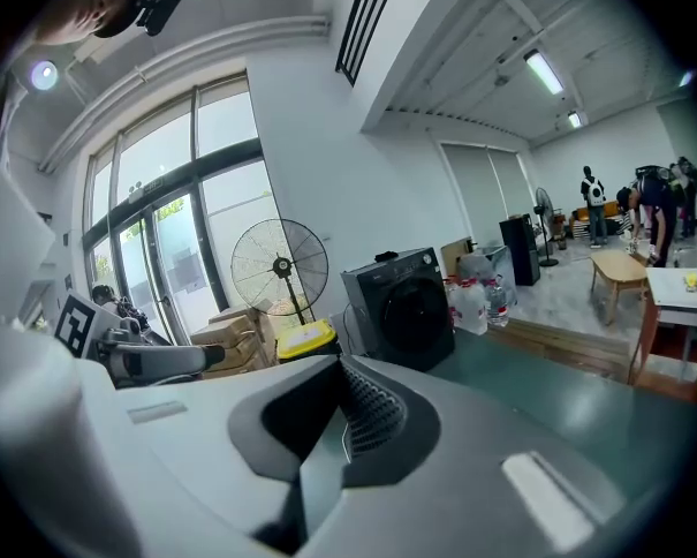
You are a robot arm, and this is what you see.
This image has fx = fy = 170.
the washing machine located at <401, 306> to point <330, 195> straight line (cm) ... 134
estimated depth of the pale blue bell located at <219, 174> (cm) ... not in frame
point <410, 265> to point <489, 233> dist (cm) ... 268
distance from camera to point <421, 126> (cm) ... 195
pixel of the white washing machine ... not found
